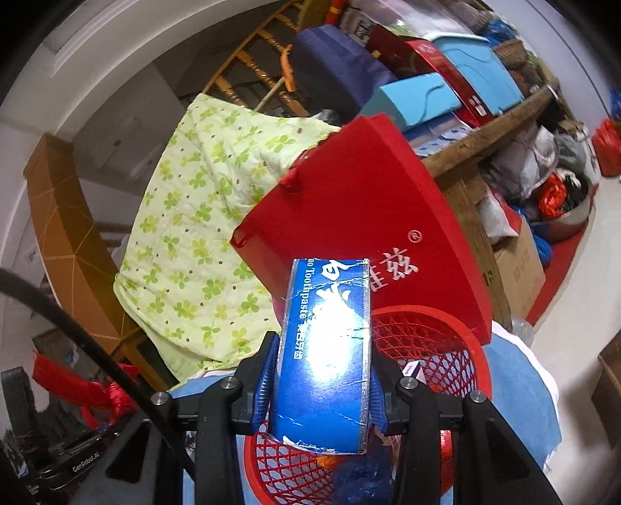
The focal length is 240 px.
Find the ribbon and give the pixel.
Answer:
(78,389)

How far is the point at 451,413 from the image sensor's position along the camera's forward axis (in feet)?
0.203

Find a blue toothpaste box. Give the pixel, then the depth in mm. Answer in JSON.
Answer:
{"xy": [326, 346], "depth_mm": 98}

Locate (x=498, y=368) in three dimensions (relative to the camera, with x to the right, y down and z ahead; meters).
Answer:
(0.238, 0.124, 0.222)

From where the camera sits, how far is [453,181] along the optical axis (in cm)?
43.8

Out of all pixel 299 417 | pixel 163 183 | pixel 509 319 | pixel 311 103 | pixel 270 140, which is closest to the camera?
pixel 299 417

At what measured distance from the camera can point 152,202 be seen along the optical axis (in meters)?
1.110

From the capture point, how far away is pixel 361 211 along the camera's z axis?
24.3 cm

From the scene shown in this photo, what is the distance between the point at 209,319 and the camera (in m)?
1.093

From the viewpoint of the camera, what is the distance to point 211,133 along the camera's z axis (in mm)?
984

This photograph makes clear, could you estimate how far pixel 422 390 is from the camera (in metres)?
0.070

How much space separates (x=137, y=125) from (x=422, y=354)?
3440 mm

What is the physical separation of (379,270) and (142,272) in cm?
136.4

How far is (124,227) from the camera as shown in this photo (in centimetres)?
308.6

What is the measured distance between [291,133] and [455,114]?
1.665ft

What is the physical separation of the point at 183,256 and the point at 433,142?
1.210 metres

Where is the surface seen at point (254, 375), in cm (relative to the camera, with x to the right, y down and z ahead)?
(-2.3, 3.9, 8.4)

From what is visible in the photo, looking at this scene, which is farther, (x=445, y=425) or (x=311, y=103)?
(x=311, y=103)

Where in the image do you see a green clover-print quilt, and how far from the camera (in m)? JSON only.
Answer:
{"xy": [194, 218], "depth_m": 1.124}

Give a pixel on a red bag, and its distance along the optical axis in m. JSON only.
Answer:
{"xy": [369, 218], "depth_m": 0.243}

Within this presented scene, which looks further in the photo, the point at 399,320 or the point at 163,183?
the point at 163,183

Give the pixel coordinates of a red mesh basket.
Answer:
[427, 342]
